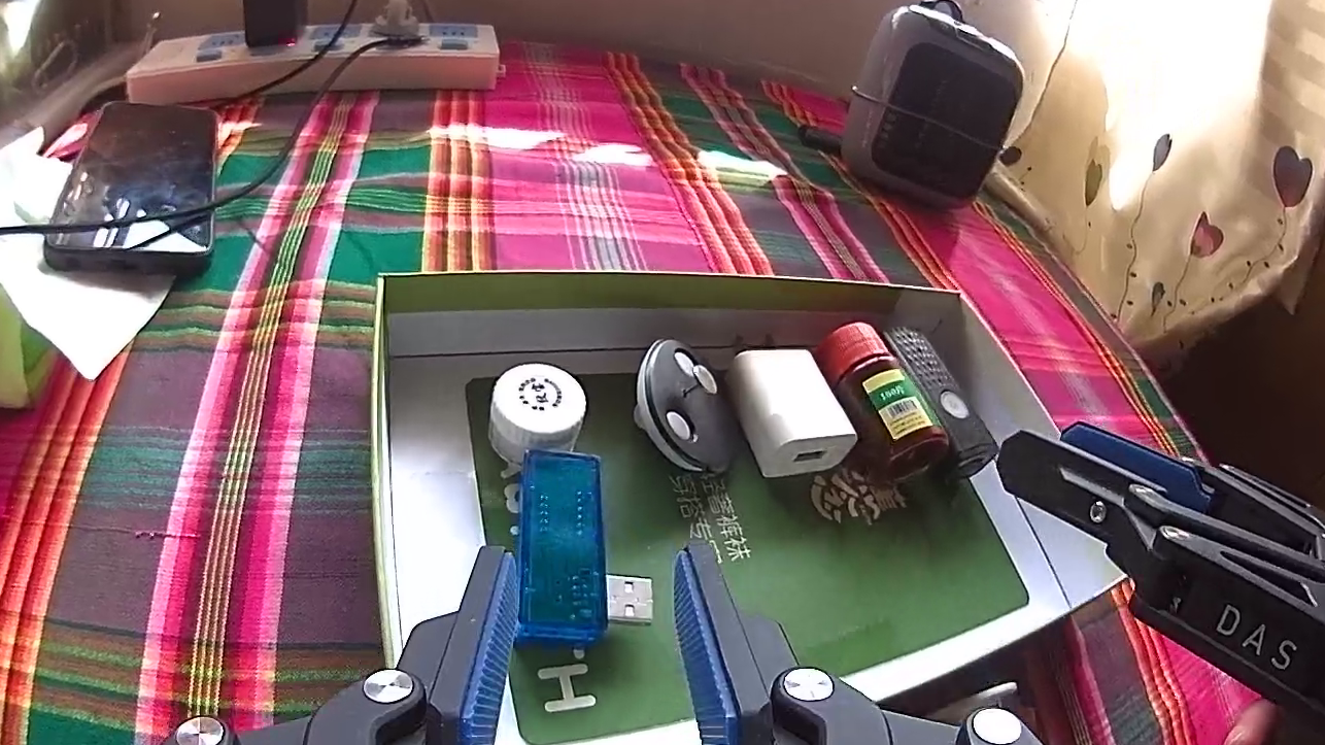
<question>What horizontal direction, left or right, takes the translucent blue block at [559, 526] to the white charger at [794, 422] in this picture?</question>
<answer>right</answer>
<question>Is the translucent blue block at [559, 526] too wide to fit between gripper fingers that open to 0.011 metres? Yes or no?</question>
<answer>yes</answer>
<question>In this photo, with respect to the phone, does the green box at [886, 585] appear left or right?</question>
<answer>right</answer>
<question>When the phone is the comparison point, does the translucent blue block at [559, 526] sit farther from the camera or closer to it?</question>
<answer>closer</answer>
